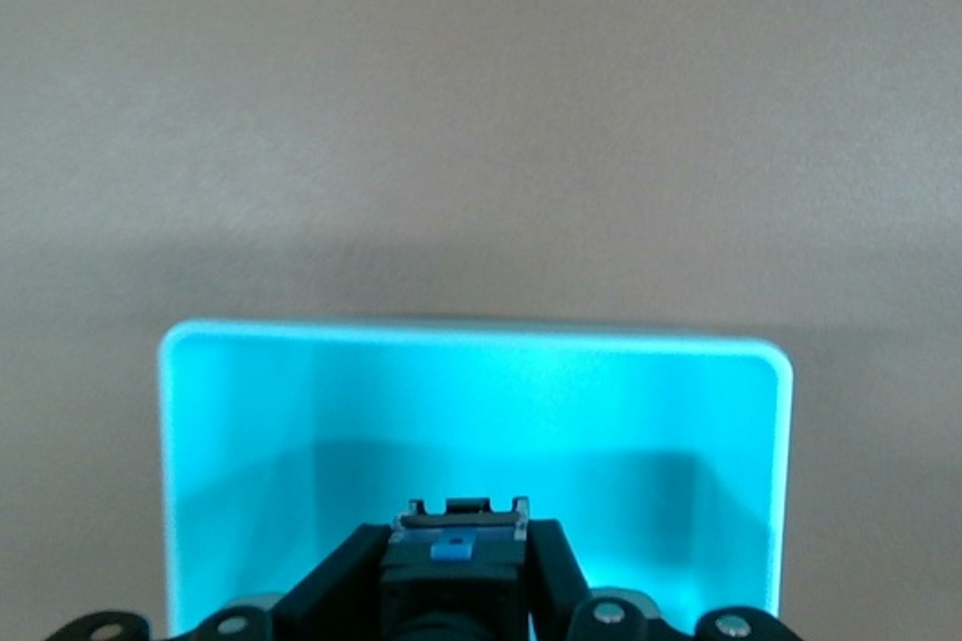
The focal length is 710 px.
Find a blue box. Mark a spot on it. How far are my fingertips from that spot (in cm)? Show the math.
Where the fingertips would meet: pixel (458, 557), depth ~ 16.4 cm
Blue box: pixel (639, 438), depth ~ 22.0 cm
Ahead = object depth - fingertip depth = 22.0 - 16.4 = 5.6 cm
Right of the fingertips ~ 5.3 cm
Down from the fingertips ~ -1.6 cm
Total distance = sqrt(ahead**2 + right**2 + down**2) = sqrt(5.6**2 + 5.3**2 + (-1.6)**2) = 7.9 cm
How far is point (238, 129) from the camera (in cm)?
22.8
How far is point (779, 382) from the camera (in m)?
0.15
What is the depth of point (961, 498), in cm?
21.1
